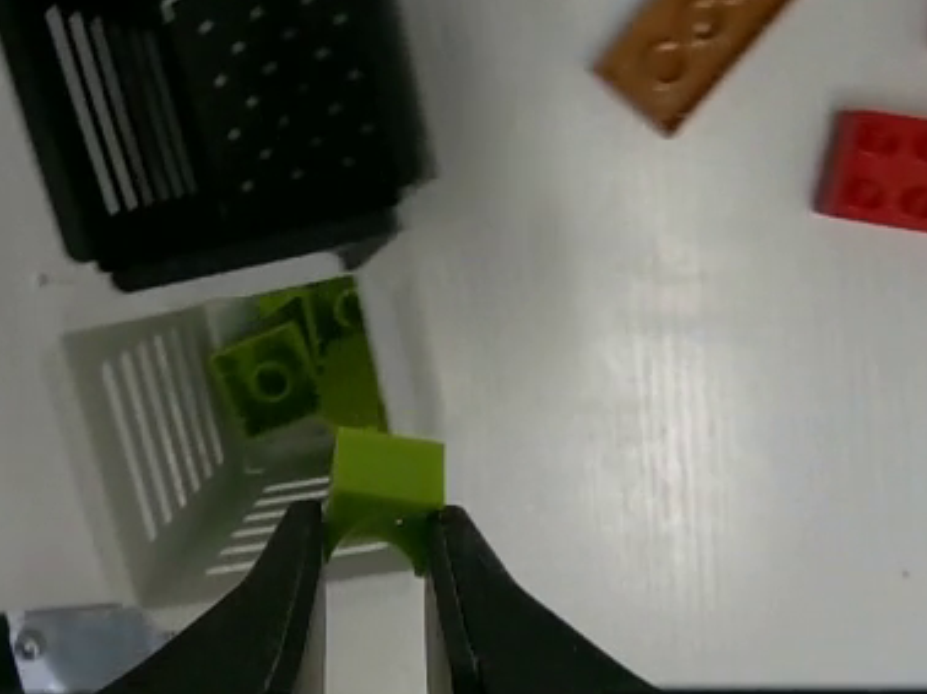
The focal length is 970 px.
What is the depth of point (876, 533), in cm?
32.3
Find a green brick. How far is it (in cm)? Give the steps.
Position in the image: (386, 486)
Opposite edges: (332, 489), (439, 508)
Apparent span = sqrt((439 - 332)**2 + (508 - 489)**2) = 109 px
Real span ~ 1.5 cm
Distance from the camera = focal length * real span / apparent span = 970 * 1.5 / 109 = 13.3 cm
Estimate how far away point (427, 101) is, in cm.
30.6
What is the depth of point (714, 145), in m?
0.299
